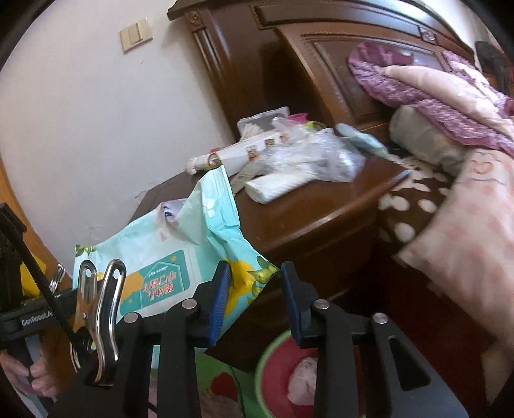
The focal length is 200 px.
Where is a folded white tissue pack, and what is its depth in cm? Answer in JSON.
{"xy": [276, 190], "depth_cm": 22.1}
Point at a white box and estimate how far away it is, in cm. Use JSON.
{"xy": [257, 144], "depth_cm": 32.8}
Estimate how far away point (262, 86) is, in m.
0.422
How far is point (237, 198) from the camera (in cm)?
26.3
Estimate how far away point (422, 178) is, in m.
0.254
